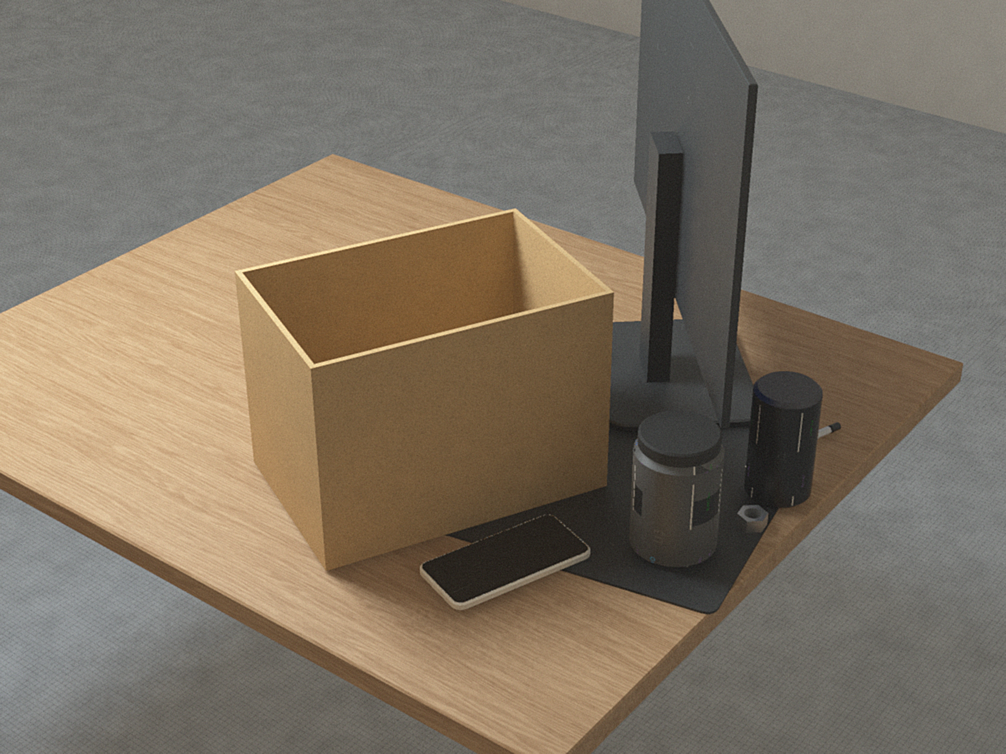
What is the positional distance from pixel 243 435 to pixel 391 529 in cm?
26.4

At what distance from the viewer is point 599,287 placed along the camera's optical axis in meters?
1.520

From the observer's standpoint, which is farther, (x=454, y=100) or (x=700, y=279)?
(x=454, y=100)

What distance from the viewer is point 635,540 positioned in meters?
1.515

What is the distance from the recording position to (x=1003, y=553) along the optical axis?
106.78 inches

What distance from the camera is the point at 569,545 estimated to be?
152.6 centimetres

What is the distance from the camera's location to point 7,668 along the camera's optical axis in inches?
97.46

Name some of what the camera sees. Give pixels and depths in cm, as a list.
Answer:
- can (782,439): 154.3 cm
- phone (504,561): 150.6 cm

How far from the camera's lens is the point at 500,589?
147.4cm

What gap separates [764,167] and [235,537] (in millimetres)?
2720

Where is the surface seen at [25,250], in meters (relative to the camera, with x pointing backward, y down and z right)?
(-3.660, -0.284, -1.075)

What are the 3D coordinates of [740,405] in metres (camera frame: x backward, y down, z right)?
(-1.731, 0.030, 0.253)

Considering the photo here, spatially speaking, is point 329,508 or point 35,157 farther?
point 35,157

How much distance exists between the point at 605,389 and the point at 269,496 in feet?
1.152

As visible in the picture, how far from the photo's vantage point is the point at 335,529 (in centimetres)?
149.0

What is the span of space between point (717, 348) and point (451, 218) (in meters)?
0.713

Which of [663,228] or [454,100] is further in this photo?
[454,100]

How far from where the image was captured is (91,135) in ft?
13.836
